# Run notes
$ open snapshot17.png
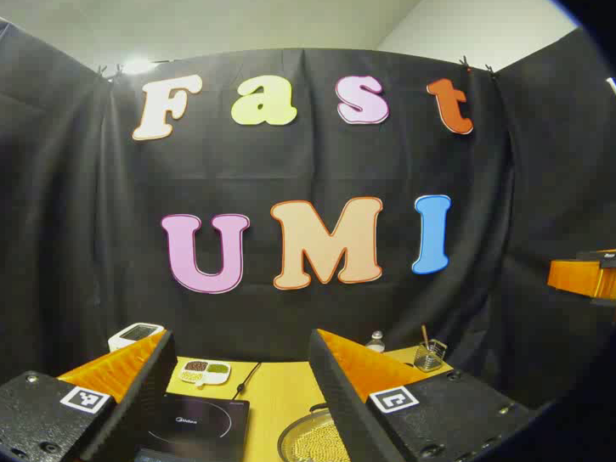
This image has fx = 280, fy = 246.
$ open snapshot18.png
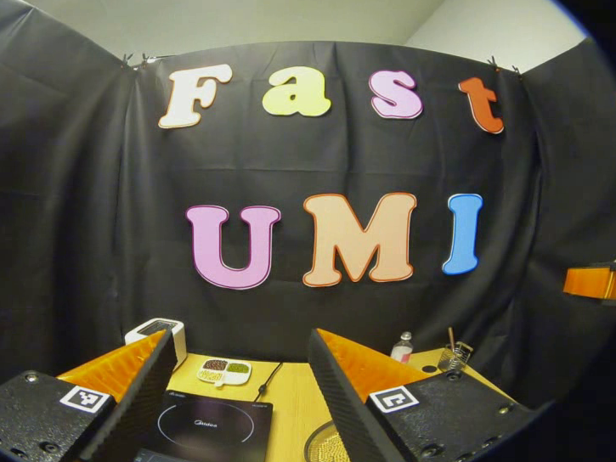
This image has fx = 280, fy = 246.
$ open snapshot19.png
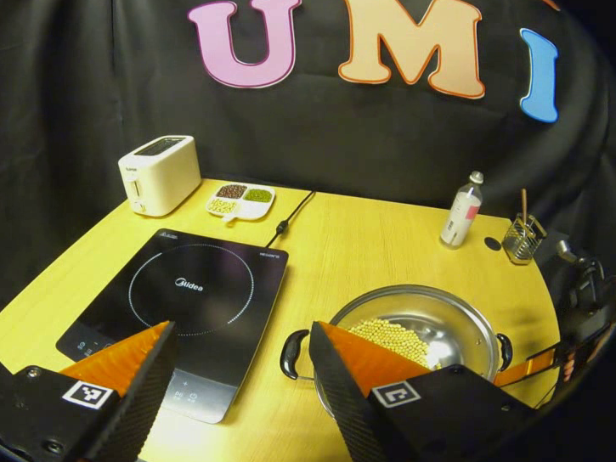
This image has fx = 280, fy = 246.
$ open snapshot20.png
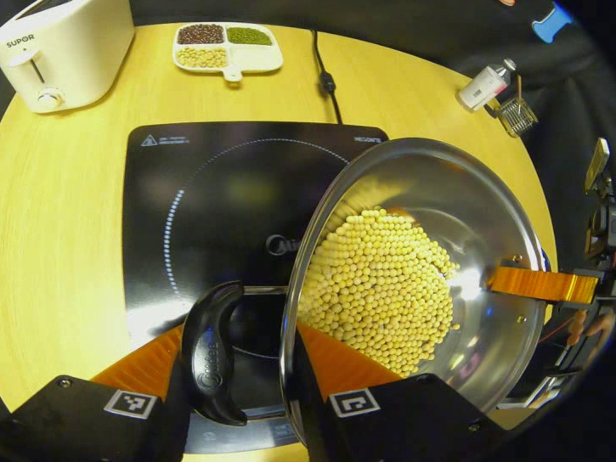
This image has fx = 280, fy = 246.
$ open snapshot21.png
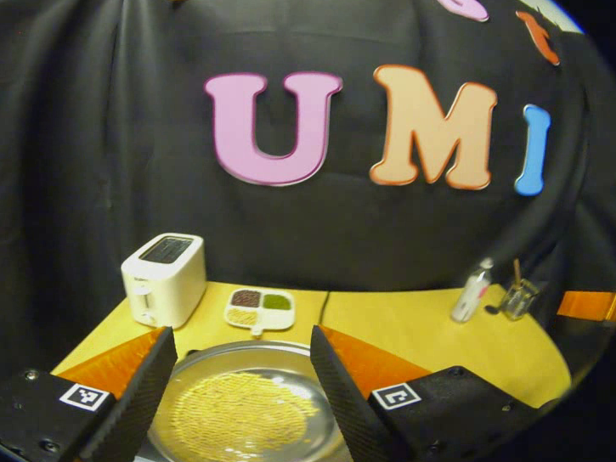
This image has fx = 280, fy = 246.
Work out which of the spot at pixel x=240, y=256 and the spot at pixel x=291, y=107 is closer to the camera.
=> The spot at pixel x=291, y=107.
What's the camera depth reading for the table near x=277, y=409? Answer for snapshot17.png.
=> About 0.553 m.
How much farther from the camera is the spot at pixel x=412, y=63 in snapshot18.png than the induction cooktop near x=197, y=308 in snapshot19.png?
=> 0.450 m.
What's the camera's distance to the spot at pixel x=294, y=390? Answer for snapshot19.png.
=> About 0.296 m.
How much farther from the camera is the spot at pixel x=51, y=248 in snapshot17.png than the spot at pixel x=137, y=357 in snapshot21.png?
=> 0.479 m.
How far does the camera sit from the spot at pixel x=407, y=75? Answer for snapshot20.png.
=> About 0.435 m.
